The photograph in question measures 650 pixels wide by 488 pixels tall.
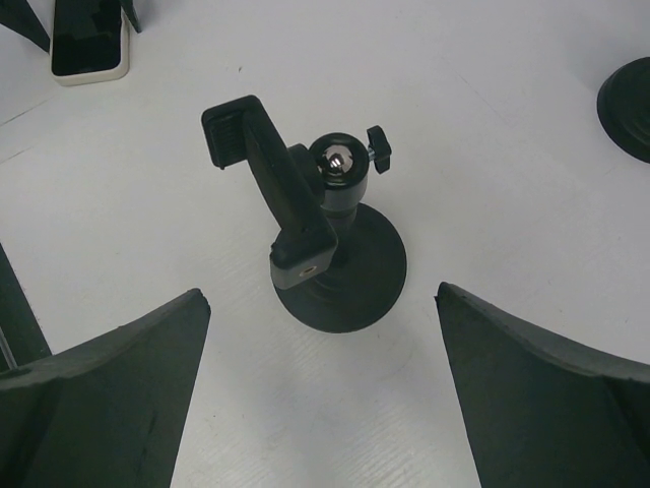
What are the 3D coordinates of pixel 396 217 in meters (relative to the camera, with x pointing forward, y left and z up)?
(0.349, -0.062, 0.028)

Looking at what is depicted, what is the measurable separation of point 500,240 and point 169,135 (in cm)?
31.9

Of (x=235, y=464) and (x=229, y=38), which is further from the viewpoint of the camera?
(x=229, y=38)

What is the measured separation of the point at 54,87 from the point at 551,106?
495 millimetres

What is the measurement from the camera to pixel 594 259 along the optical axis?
335 mm

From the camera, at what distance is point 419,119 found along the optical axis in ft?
1.241

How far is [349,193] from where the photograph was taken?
0.170 m

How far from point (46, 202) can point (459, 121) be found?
15.46 inches

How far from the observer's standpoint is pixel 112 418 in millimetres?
84

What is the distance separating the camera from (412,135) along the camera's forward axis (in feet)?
1.224

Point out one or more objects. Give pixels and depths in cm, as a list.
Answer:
- stand [325, 233]: 14.2 cm

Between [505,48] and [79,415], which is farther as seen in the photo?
[505,48]

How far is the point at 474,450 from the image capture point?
0.116 m

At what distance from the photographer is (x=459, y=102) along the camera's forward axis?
0.383 meters

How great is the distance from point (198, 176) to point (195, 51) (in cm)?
14.5

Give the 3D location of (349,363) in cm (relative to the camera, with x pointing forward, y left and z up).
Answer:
(31.3, -1.9, -9.0)

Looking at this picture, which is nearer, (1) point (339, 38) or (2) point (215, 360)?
(2) point (215, 360)

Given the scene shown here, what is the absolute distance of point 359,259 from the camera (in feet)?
1.055
